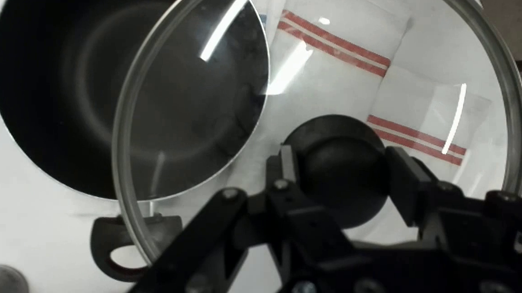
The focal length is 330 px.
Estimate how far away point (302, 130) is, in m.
0.171
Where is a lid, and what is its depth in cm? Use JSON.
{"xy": [287, 45], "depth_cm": 41.2}
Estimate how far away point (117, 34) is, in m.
0.389
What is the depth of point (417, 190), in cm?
13.0
